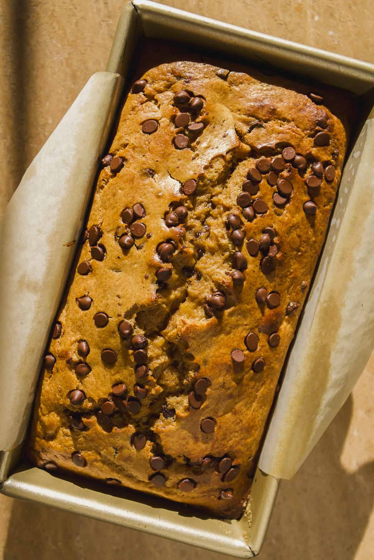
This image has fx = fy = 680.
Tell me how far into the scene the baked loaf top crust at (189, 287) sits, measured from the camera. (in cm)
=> 33.4 centimetres.
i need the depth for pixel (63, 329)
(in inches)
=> 13.7 inches.
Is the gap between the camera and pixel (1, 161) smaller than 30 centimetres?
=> Nope.
